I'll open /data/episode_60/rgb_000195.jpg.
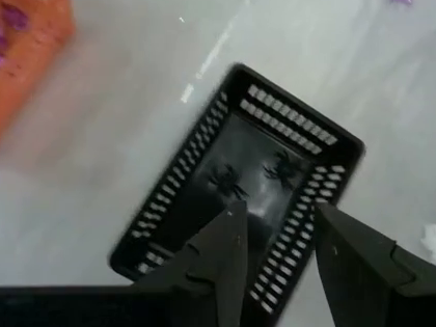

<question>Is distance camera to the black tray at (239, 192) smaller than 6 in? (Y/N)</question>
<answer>N</answer>
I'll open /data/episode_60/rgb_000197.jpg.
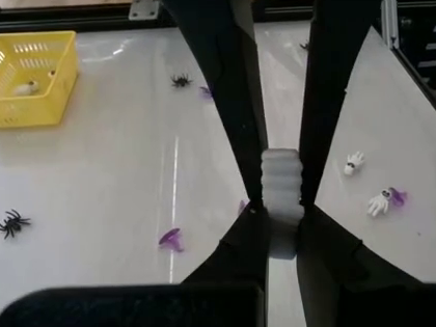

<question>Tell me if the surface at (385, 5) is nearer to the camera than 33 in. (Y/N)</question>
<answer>Y</answer>
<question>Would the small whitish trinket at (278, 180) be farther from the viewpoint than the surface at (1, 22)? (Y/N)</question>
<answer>N</answer>
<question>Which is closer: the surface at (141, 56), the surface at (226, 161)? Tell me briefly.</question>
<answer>The surface at (226, 161) sits closer.</answer>
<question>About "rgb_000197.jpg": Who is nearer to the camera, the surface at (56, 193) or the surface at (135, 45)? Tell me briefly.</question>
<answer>The surface at (56, 193) is nearer.</answer>
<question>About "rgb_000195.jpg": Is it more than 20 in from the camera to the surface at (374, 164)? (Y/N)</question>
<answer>N</answer>
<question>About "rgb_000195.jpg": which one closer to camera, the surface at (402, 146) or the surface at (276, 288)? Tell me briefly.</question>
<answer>Going with the surface at (276, 288).</answer>
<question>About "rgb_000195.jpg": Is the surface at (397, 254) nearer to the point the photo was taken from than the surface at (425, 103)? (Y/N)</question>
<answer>Y</answer>
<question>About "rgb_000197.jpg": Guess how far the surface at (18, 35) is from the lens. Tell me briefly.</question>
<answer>19.8 in or so.</answer>
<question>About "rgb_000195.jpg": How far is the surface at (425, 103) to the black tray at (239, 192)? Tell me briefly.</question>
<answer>It comes to 7.8 in.</answer>
